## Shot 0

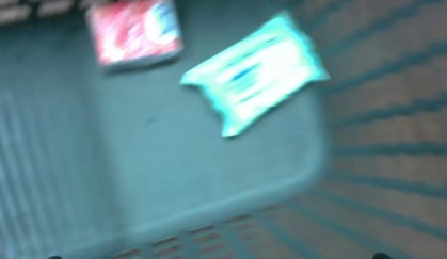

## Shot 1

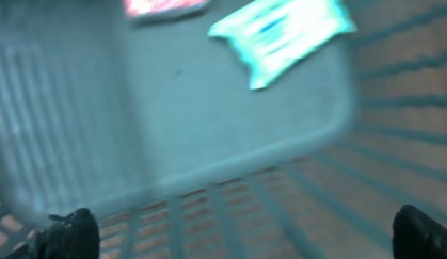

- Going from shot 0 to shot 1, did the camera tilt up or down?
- Down
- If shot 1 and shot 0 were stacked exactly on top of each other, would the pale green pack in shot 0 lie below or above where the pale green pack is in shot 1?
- Below
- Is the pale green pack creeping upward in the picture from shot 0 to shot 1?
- Yes
